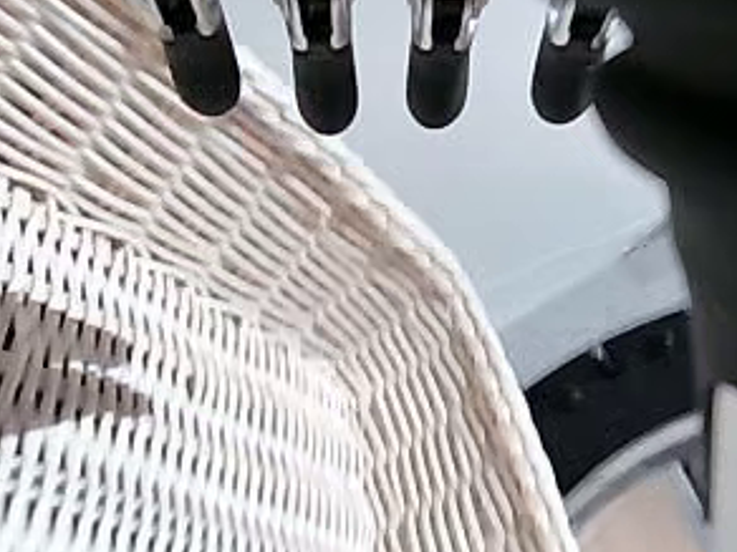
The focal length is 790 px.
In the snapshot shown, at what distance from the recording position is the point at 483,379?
0.30 m

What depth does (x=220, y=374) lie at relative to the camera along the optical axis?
24.8 centimetres

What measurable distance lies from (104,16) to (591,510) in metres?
0.24

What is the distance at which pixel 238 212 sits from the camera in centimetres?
25.8

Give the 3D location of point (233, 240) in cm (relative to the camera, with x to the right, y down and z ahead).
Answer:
(-4.5, -1.2, 26.2)

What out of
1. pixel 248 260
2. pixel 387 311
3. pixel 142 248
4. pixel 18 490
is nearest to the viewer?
pixel 18 490

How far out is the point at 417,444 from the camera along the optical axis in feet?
0.95

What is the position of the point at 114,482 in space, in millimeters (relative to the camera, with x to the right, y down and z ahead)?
(-62, 51, 188)

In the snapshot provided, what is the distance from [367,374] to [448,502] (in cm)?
6.1

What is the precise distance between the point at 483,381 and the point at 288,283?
8.2 cm

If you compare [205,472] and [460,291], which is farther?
[460,291]

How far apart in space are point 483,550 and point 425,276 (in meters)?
0.10

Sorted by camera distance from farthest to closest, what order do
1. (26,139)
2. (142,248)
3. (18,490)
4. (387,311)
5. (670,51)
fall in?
1. (387,311)
2. (142,248)
3. (26,139)
4. (18,490)
5. (670,51)

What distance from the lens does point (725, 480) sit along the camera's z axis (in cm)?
7.4

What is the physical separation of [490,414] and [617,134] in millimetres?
232

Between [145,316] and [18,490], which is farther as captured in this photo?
[145,316]

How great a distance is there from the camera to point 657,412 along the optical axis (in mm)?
353

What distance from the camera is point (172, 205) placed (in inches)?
9.70

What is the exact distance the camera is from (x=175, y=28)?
130 millimetres

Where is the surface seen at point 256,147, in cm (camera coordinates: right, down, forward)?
(-3.5, -4.0, 24.7)

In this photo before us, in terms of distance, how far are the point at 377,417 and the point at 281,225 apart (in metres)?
0.09

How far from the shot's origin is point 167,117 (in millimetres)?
231

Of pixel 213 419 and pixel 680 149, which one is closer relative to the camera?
pixel 680 149
